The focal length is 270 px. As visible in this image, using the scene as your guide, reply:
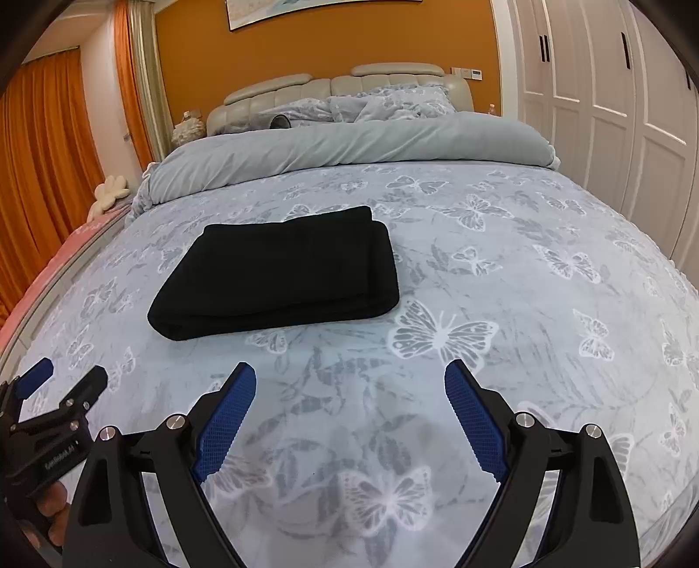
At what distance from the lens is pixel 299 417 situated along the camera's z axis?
8.57 inches

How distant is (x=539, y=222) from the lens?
0.43 meters

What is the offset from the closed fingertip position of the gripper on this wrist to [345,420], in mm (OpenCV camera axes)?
(-6, 70, 82)

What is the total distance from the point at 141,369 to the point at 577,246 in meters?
0.71

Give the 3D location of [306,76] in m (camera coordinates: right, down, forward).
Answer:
(-0.313, -1.511, 1.412)

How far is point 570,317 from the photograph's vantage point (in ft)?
0.82

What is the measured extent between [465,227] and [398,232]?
0.12 metres

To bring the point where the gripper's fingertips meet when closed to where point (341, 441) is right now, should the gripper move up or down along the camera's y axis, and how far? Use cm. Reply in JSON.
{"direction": "down", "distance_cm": 8.3}

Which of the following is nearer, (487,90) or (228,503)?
(228,503)

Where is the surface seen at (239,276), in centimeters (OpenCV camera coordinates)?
(-13.4, -2.1, 30.5)

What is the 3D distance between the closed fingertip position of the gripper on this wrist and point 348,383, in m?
0.12

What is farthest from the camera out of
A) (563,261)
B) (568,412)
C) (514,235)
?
(514,235)

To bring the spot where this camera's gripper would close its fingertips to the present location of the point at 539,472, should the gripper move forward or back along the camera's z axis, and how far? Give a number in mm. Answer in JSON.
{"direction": "back", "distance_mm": 82}

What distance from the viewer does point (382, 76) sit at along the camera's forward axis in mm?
1345

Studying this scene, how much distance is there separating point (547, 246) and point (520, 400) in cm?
30.1

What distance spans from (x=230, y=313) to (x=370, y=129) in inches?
31.58

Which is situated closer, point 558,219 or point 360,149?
point 558,219

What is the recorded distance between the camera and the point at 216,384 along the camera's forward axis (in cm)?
25.1

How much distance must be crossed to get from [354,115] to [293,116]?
1.086 feet

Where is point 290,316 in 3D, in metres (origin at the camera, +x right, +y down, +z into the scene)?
(-0.066, 0.025, 0.290)

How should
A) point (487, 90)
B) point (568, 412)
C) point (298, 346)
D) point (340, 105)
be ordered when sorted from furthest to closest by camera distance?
1. point (487, 90)
2. point (340, 105)
3. point (298, 346)
4. point (568, 412)

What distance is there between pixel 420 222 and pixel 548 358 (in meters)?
0.31

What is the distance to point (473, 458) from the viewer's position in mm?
167

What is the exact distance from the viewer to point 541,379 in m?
0.20

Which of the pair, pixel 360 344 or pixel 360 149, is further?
pixel 360 149

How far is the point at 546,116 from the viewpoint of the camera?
1.24 metres

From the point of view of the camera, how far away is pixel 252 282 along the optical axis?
0.29 meters
